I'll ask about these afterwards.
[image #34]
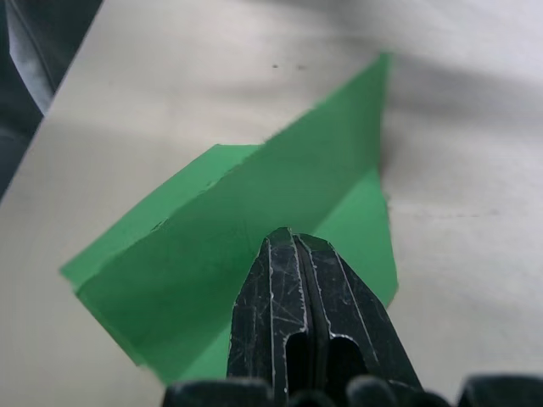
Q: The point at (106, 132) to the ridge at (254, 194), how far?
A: 6.2 cm
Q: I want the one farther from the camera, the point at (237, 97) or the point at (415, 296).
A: the point at (237, 97)
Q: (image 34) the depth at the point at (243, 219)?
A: 10.0 cm
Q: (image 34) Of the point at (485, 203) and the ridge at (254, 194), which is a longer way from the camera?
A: the point at (485, 203)
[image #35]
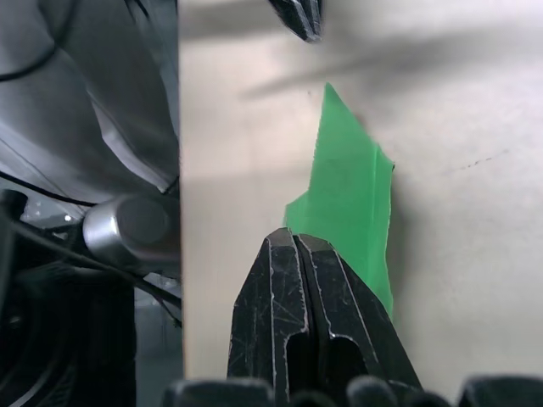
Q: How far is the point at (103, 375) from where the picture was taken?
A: 27.2 cm
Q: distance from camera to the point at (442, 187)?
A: 16.7 cm
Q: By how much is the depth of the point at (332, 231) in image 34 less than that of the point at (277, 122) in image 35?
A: 9.9 cm
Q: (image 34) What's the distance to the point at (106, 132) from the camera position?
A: 12.1 cm
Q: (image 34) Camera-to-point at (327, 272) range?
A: 7.1 cm
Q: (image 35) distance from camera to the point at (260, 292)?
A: 6.6 cm
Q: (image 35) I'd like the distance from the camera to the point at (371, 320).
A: 6.2 cm
